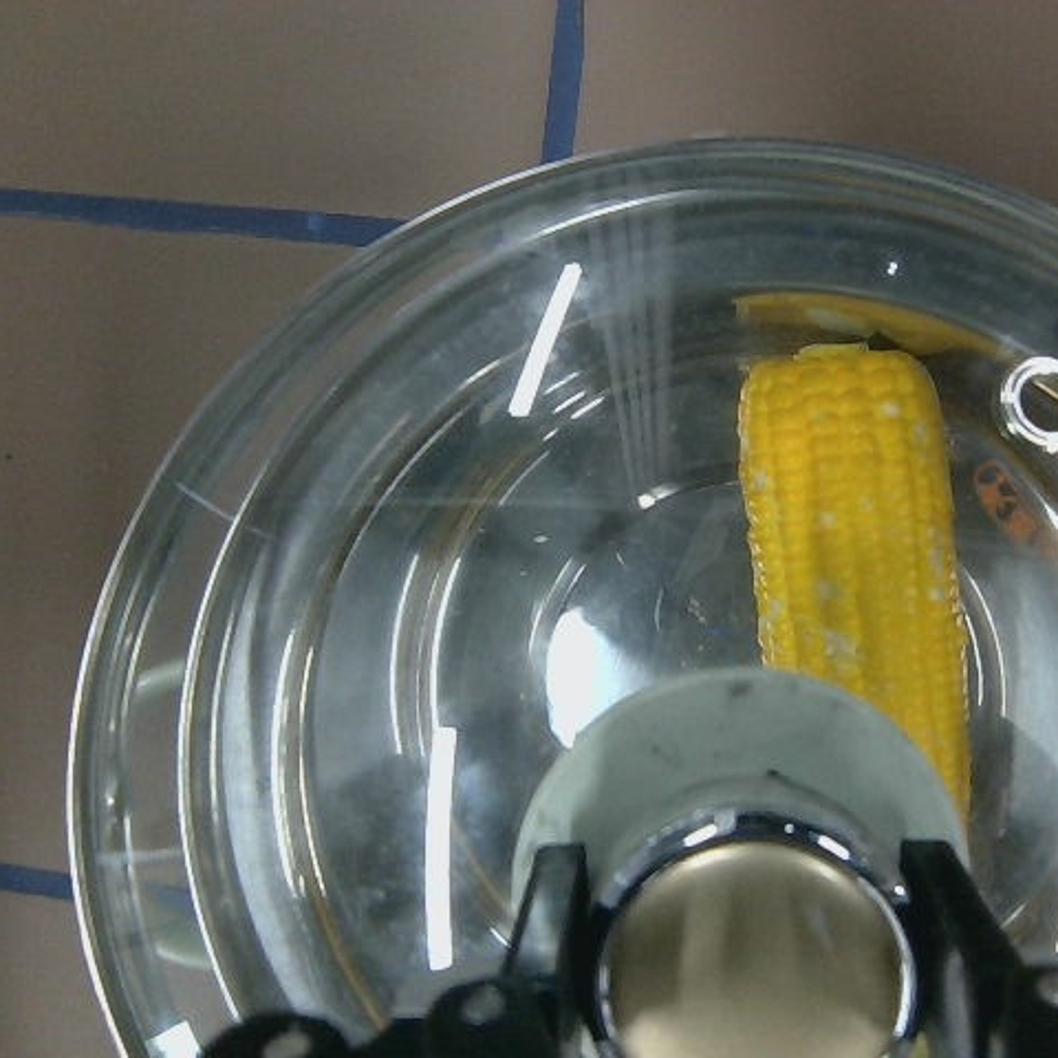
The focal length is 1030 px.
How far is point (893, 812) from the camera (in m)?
0.158
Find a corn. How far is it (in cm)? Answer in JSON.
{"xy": [845, 474], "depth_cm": 23.2}
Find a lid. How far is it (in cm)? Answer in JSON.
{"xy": [444, 527], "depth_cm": 25.4}
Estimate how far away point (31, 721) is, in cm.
36.2
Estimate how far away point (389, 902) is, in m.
0.246
